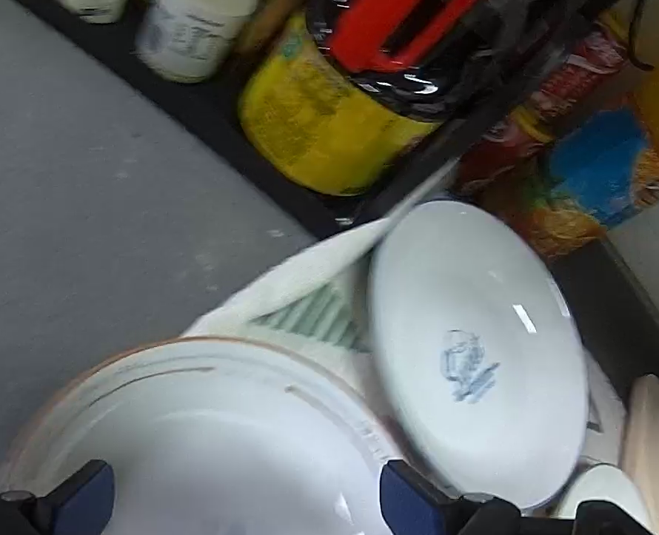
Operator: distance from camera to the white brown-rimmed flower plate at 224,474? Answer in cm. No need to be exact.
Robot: 23 cm
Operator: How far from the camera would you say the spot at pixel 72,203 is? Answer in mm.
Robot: 257 mm
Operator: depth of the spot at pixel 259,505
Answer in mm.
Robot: 228 mm
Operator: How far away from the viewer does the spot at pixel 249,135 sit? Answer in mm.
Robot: 306 mm
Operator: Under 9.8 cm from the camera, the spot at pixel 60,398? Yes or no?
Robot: no
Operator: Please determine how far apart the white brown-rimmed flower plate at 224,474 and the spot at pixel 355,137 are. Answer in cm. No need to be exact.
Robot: 17 cm
